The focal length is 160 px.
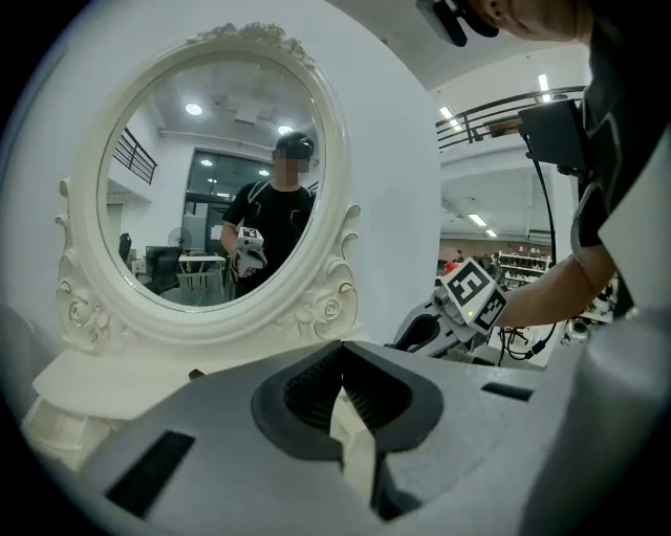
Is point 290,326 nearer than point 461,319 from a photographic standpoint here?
No

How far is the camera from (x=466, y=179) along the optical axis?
1937 mm

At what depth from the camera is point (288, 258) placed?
0.300 m

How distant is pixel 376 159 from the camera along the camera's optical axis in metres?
0.378

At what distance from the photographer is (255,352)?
25.8 cm

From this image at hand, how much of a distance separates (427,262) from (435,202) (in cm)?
27.2

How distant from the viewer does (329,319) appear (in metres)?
0.316

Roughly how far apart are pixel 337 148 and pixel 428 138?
0.589m

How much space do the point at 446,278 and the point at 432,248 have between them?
470 millimetres

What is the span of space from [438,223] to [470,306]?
1.970ft

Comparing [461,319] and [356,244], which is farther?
[356,244]

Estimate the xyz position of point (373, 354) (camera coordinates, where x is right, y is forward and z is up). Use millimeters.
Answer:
(21, 85, -52)

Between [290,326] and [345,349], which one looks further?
[290,326]

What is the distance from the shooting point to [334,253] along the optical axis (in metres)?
0.326

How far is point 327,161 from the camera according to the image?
0.990ft

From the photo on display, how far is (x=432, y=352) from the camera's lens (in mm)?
200

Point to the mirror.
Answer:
(209, 178)

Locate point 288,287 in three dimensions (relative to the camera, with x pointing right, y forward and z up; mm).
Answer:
(-86, 271, -39)
